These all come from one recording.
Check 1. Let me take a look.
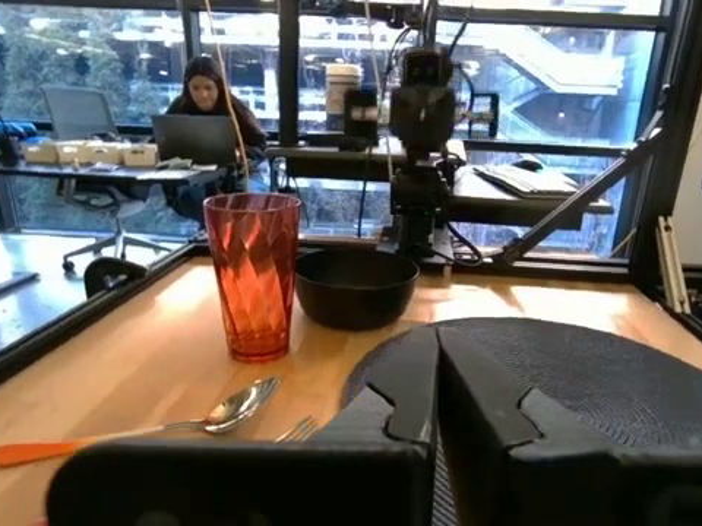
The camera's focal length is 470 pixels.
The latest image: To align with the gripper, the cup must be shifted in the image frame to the right.
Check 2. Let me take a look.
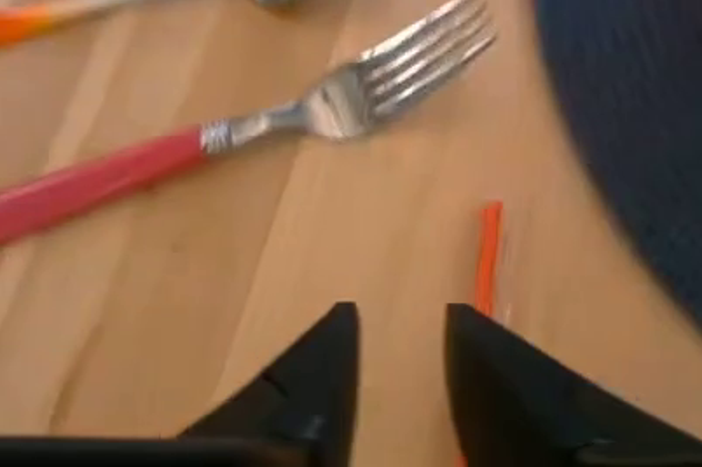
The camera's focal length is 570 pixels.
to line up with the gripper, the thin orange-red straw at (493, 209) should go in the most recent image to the left.
